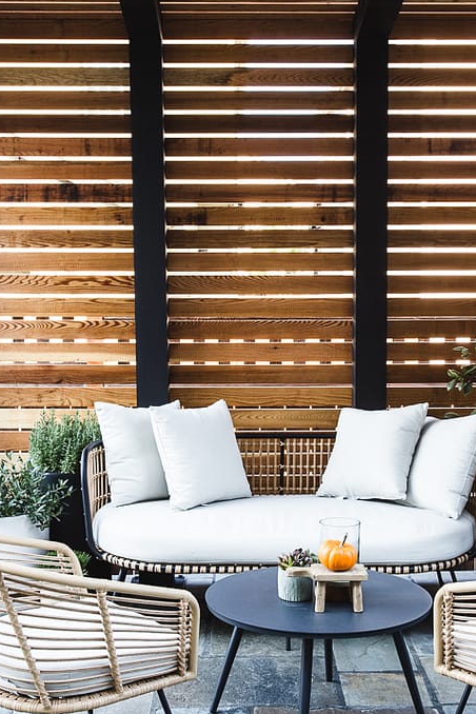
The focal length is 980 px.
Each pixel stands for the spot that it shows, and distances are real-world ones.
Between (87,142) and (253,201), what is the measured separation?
0.94 metres

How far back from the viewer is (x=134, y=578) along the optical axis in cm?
496

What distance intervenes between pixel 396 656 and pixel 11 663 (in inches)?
73.8

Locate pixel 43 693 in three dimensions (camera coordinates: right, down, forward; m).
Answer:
(-0.52, 0.90, 2.64)

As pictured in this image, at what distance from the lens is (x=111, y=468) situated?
457 centimetres

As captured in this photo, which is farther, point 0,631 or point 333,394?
point 333,394

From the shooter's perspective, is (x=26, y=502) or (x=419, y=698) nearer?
(x=419, y=698)

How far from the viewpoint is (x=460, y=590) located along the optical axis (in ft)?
9.13

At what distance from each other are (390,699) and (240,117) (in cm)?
308

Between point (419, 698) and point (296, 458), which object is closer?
point (419, 698)

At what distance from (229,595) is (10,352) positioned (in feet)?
8.01

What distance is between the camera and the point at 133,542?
4.19m

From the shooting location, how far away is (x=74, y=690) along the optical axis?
269 cm

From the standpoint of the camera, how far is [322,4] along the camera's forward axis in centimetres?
499

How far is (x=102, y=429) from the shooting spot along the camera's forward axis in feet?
15.0

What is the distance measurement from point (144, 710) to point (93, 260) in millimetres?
2586

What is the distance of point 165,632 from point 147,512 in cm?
149

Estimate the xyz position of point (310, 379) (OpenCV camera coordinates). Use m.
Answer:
(0.40, 0.12, 5.37)

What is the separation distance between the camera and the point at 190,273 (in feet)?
17.5

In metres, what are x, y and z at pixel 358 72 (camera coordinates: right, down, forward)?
(0.63, -1.48, 5.03)

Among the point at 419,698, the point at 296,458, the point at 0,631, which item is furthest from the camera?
the point at 296,458

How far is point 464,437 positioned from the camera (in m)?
4.36

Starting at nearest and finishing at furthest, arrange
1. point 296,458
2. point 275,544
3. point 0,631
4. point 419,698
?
1. point 0,631
2. point 419,698
3. point 275,544
4. point 296,458
